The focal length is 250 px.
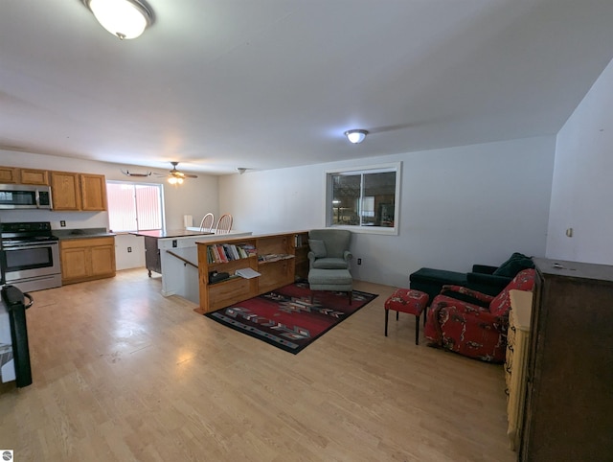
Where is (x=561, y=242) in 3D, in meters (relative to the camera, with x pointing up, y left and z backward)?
(-0.13, -2.76, -2.70)

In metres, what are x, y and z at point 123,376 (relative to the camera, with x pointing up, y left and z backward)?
(-1.27, 1.60, -2.18)

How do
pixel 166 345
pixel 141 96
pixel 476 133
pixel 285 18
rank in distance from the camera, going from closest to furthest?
pixel 285 18, pixel 141 96, pixel 166 345, pixel 476 133

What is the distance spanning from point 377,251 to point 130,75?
432cm

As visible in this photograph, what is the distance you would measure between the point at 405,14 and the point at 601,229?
1958 millimetres

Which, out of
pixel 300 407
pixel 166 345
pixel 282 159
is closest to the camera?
pixel 300 407

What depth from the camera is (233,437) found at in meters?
1.61

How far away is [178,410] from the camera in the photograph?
1814 millimetres

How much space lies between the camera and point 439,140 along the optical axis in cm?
363

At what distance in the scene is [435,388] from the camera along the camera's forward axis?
2.07 meters

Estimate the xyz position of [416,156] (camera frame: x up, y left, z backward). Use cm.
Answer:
(129, -190, -432)

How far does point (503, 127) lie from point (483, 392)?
2925mm

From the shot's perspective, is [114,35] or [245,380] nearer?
[114,35]

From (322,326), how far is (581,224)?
2.68 m

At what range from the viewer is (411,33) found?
1440mm

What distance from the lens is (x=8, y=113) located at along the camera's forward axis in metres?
2.63

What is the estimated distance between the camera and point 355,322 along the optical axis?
3.26 metres

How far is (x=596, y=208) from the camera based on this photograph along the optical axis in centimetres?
184

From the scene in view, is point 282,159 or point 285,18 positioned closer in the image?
point 285,18

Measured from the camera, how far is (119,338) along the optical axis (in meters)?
2.79

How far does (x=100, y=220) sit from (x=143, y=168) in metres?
1.55

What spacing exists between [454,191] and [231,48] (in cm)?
380

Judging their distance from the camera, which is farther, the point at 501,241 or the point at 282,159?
the point at 282,159
